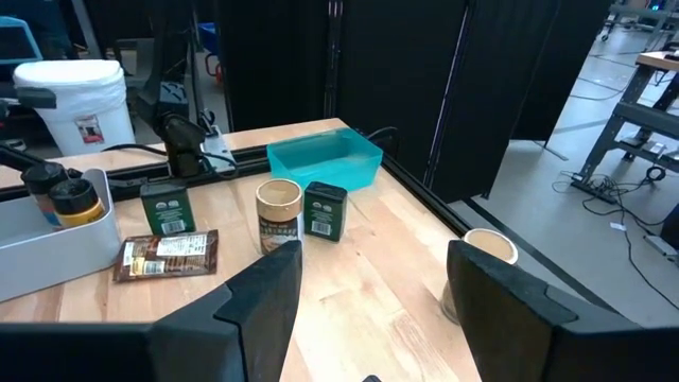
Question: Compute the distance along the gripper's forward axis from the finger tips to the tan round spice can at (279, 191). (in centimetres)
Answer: 31.8 centimetres

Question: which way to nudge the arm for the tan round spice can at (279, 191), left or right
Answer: left

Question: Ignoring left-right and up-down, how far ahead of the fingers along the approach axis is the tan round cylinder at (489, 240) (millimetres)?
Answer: 246 millimetres

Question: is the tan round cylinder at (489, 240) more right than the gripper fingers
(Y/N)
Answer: Y

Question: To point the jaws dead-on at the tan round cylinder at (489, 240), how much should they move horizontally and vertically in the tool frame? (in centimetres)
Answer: 15.5 centimetres to the right, 13.0 centimetres down

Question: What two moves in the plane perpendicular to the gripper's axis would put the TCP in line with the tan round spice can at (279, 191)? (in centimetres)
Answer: 9.1 centimetres to the left, 9.8 centimetres down

